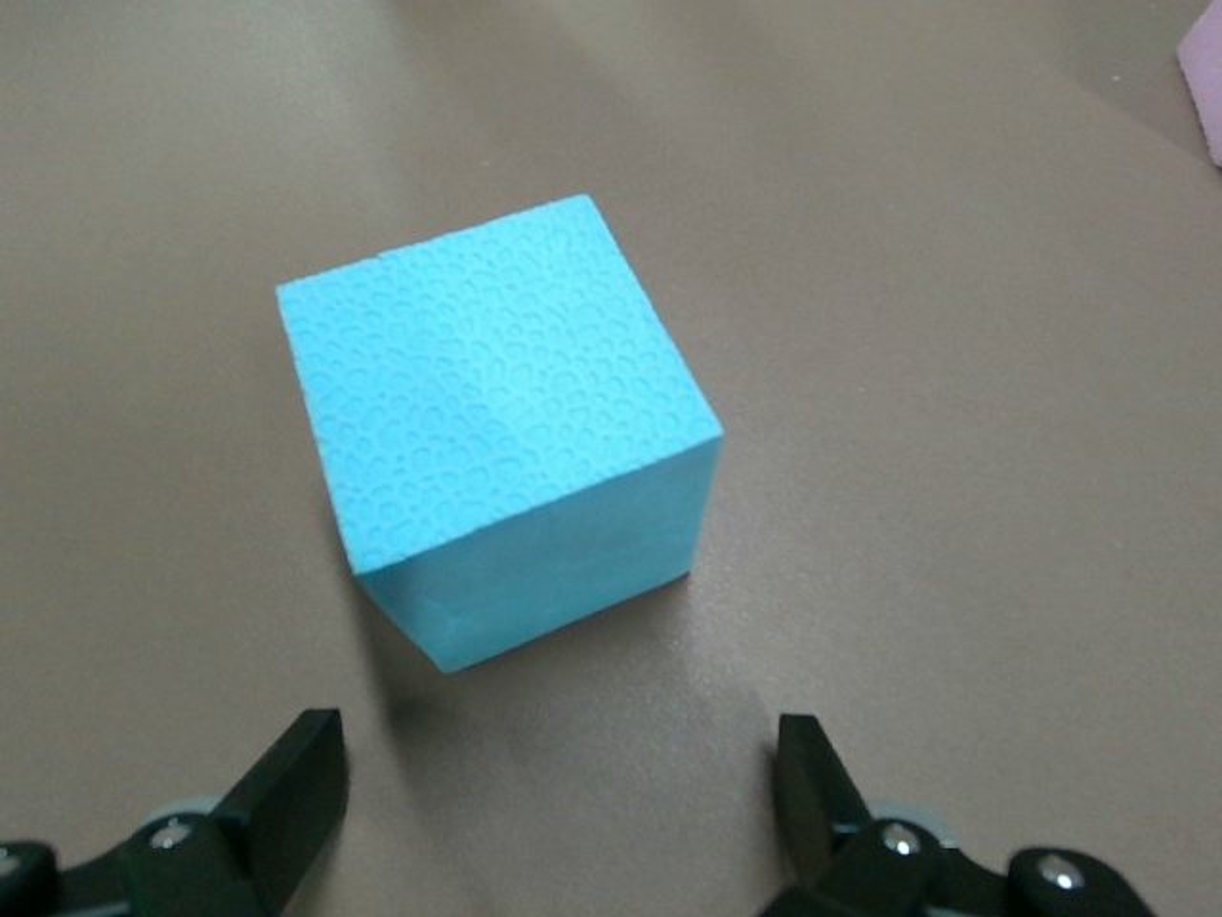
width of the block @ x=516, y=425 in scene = 6 cm
